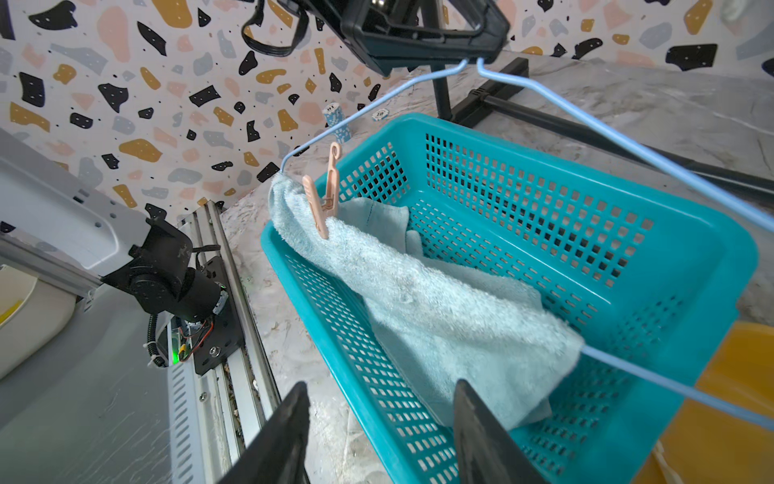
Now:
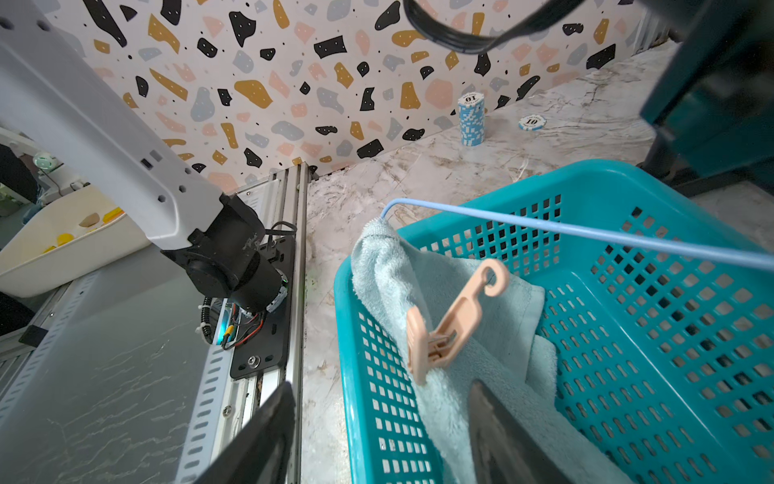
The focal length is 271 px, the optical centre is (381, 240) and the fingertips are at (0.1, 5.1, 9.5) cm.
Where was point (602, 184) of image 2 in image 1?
[409, 128]
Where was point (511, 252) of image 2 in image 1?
[377, 189]
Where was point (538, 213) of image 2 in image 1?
[382, 158]
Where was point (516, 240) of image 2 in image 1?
[377, 180]
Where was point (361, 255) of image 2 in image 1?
[274, 198]
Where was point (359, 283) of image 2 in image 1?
[279, 220]
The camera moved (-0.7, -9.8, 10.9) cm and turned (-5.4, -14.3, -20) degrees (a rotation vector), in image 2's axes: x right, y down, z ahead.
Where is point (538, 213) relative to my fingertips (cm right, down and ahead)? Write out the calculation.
Same point in image 1: (382, 158)
Lens distortion: small, but non-square pixels can throw off triangulation
Estimated depth ≈ 24.9 cm
Right of the camera ≈ 14.4 cm
Down from the camera ≈ -2.3 cm
From the fingertips = (right, down, depth) - fingertips = (14.4, -2.3, 24.9) - (0.1, 5.1, 9.5) = (14.3, -7.4, 15.4) cm
Between the fingers? no
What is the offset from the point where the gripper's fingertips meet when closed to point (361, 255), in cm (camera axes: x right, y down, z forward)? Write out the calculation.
Same point in image 1: (274, 198)
Lens distortion: small
Corrected for the turn = (274, 198) rotated by (5.4, 14.3, 20) degrees = (368, 153)
Disparity in y = 153 - 255 = -102 px
Pixels from centre = 153 - 240 = -87 px
Depth = (focal length × move down - pixels from centre × move ahead) / disparity = (271 × (-9.8) - (-87) × 10.9) / (-102) = (-2655.8 - (-948.3)) / (-102) = -1707.5 / (-102) = 16.7 cm
Right of the camera = (x - centre x) × depth / focal length = (361 - 381) × 16.7 / 271 = -1.2 cm
Down from the camera = (y - centre y) × depth / focal length = (255 - 240) × 16.7 / 271 = 0.9 cm
From the fingertips = (right, down, depth) - fingertips = (-1.2, 0.9, 16.7) - (0.1, 5.1, 9.5) = (-1.3, -4.2, 7.2) cm
Between the fingers? no
